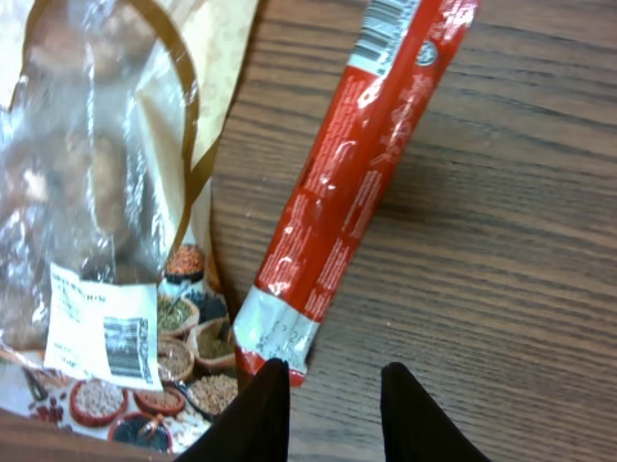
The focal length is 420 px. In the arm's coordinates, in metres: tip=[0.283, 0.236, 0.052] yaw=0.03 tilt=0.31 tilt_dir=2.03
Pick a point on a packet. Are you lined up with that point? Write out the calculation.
Packet: pixel (413, 31)
Spot straight below the gripper: (361, 301)
Gap right in the image ~ 0.015 m
Gap up in the image ~ 0.093 m
Image right, in the arm's axes = (cos(yaw), sin(yaw)) = (cos(0.03), sin(0.03)) = (1.000, 0.030)
Image up, in the arm's axes = (-sin(yaw), cos(yaw)) = (-0.030, 1.000)
Move = gap right * image right + gap up * image up = 0.015 * (1.000, 0.030) + 0.093 * (-0.030, 1.000) = (0.012, 0.093) m
New position = tip + move = (0.283, 0.236) + (0.012, 0.093) = (0.295, 0.329) m
Length of the move = sqrt(0.012**2 + 0.093**2) = 0.094 m
Lined up (within 0.02 m)? 0.094 >= 0.02, so no
